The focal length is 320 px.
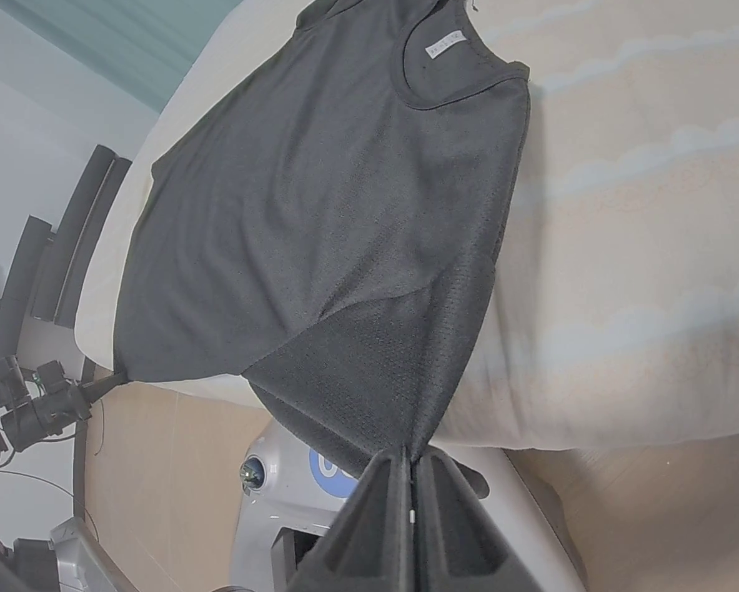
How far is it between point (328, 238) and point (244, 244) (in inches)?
3.89

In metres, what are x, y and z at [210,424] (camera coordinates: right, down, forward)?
(-0.524, 0.418, 0.973)

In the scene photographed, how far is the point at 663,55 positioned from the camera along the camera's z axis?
0.371 ft

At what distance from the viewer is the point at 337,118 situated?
250mm

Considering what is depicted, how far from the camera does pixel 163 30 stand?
1433 millimetres

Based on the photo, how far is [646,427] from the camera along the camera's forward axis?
103 mm

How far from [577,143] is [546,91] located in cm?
4.7

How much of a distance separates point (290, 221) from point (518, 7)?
0.25 metres

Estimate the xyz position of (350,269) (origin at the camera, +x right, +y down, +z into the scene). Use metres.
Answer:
(-0.011, -0.016, 0.189)

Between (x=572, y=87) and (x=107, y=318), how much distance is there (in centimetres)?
72.6

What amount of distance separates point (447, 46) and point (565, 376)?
24.6 centimetres

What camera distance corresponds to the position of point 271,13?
0.59 m

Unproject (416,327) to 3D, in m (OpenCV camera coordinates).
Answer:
(0.021, 0.014, 0.141)

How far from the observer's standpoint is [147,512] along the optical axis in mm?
1096

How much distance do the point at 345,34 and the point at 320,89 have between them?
0.09 m

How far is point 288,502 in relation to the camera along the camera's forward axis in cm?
37.7

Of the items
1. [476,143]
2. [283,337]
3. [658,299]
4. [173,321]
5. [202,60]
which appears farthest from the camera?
[202,60]

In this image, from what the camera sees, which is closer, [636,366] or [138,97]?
[636,366]

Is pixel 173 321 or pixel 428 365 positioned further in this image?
pixel 173 321

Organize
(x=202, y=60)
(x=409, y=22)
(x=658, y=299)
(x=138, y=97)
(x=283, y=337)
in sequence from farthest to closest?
(x=138, y=97)
(x=202, y=60)
(x=409, y=22)
(x=283, y=337)
(x=658, y=299)

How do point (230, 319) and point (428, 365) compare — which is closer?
point (428, 365)

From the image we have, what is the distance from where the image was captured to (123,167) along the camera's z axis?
1892 mm

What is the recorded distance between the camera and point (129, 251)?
50.2 centimetres
